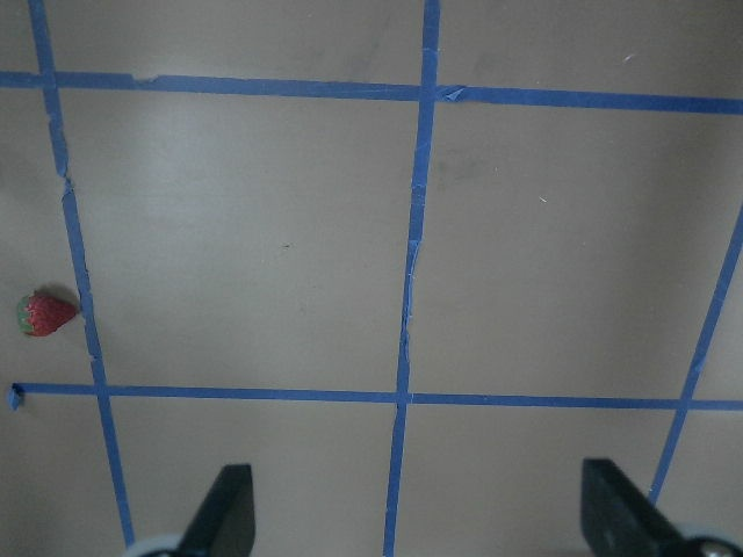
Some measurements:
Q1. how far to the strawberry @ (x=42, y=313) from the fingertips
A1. 32.9 cm from the fingertips.

